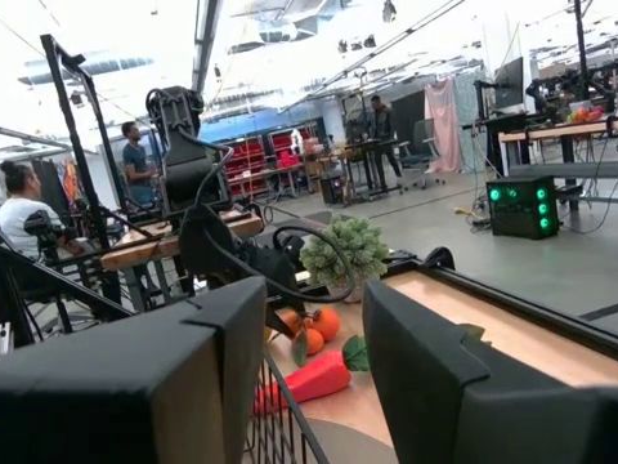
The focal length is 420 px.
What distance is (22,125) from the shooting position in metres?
4.617

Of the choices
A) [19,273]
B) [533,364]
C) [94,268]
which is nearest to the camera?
[533,364]

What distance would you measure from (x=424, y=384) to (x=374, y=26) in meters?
6.264

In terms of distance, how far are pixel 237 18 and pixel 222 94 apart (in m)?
0.977

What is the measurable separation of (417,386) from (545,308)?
1.818ft

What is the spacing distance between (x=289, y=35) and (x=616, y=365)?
224.95 inches

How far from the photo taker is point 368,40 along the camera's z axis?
563.5cm

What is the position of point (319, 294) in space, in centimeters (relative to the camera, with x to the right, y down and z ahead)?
(1.9, 12.1, 80.2)

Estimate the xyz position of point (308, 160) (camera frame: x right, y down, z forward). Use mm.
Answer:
(-23, -988, 5687)

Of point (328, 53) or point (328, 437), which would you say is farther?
point (328, 53)

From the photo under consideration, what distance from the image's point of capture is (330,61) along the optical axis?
18.447 feet

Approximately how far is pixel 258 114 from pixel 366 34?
71.99 inches

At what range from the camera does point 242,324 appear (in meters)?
0.077

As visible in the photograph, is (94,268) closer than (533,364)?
No

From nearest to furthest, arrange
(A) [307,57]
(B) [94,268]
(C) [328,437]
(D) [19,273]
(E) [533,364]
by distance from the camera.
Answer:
(C) [328,437] → (E) [533,364] → (D) [19,273] → (B) [94,268] → (A) [307,57]

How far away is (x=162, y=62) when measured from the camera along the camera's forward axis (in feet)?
16.467

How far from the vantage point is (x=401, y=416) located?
0.086 m

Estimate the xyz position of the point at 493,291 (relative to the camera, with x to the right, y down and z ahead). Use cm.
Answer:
(27.3, 8.9, 63.1)

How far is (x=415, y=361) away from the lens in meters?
0.079

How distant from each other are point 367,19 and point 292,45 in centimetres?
107.9

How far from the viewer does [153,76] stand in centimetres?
502.3

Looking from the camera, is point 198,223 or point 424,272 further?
point 424,272

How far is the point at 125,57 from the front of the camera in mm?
4874
